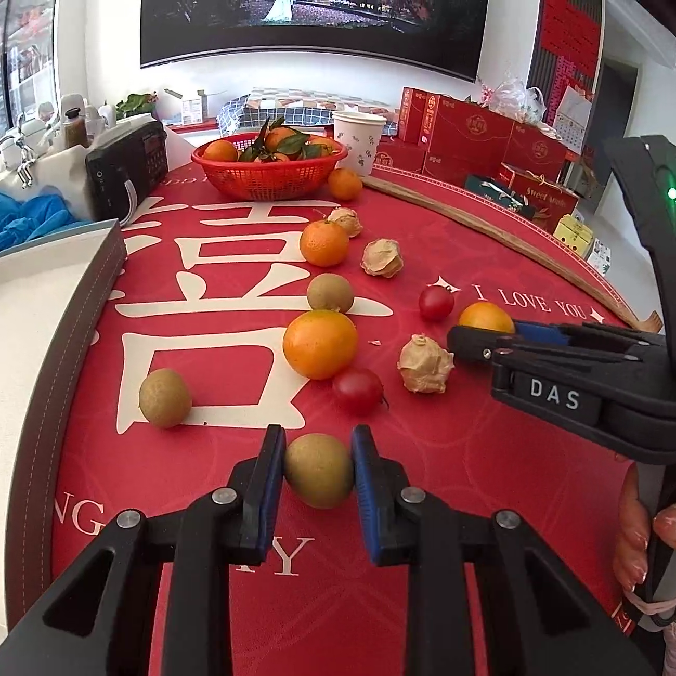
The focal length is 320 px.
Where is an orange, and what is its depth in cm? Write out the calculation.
Position in the image: (320, 341)
Edges: (289, 364), (351, 321)
Apparent span = sqrt((351 - 289)^2 + (364 - 321)^2) = 75 px
Physical span ≈ 3.6 cm
Depth = focal length * physical span / apparent span = 320 * 3.6 / 75 = 15.4 cm
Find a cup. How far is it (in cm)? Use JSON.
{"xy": [357, 132], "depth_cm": 32.5}
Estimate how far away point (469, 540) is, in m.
0.064
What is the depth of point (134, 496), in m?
0.116
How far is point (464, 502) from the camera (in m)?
0.125
